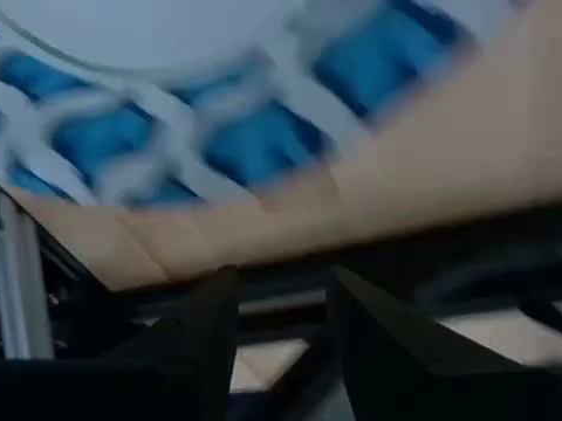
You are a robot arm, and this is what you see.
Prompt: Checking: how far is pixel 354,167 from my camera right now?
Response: 20.0 centimetres.

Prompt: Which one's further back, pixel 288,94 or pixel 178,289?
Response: Pixel 178,289.

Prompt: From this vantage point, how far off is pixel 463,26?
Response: 13.6 centimetres.

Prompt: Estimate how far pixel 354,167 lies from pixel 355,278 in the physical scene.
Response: 11.4 centimetres.

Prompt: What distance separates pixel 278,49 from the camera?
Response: 14.8 centimetres.

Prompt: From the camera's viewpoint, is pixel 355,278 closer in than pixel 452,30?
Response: Yes.

